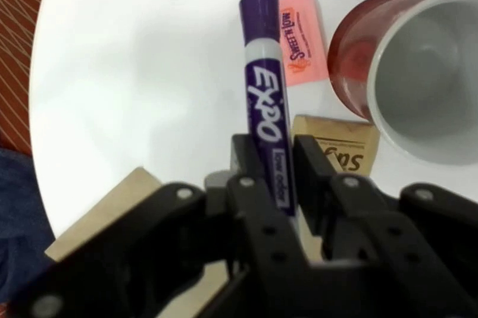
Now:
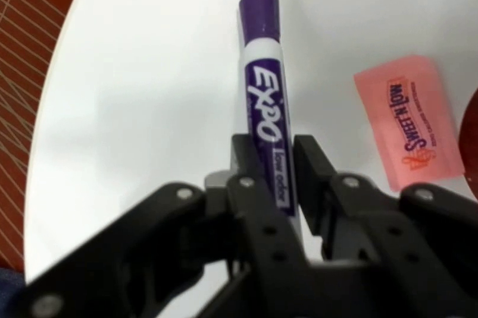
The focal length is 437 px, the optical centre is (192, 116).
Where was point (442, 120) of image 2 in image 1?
[316, 40]
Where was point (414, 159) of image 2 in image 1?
[295, 66]
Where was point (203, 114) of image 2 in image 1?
[155, 27]
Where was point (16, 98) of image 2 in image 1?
[18, 10]
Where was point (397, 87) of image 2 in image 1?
[287, 15]
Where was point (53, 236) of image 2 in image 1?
[50, 107]
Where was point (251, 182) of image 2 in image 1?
on the gripper
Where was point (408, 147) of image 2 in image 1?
[292, 57]
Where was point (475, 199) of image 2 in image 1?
[334, 94]
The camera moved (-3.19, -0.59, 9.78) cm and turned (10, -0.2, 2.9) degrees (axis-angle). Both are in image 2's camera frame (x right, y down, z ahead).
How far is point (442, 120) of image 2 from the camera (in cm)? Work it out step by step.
In image 1: (316, 40)
Lens distortion: small
Corrected for the turn = (316, 40) rotated by (-10, 0.2, -2.9) degrees = (314, 111)
Parallax in x = 314 − 442 = -128 px
Pixels from centre = 314 − 192 = 122 px
Depth = (focal length × move right − pixels from centre × move ahead) ÷ parallax = (437 × (-3.19) − 122 × 9.78) ÷ (-128) = (-1394.03 − 1193.16) ÷ (-128) = -2587.19 ÷ (-128) = 20.2 cm
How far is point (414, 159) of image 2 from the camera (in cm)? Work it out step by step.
In image 1: (295, 66)
Lens distortion: small
Corrected for the turn = (295, 66) rotated by (-10, 0.2, -2.9) degrees = (295, 137)
Parallax in x = 295 − 414 = -119 px
Pixels from centre = 295 − 192 = 103 px
Depth = (focal length × move right − pixels from centre × move ahead) ÷ parallax = (437 × (-3.19) − 103 × 9.78) ÷ (-119) = (-1394.03 − 1007.34) ÷ (-119) = -2401.37 ÷ (-119) = 20.2 cm
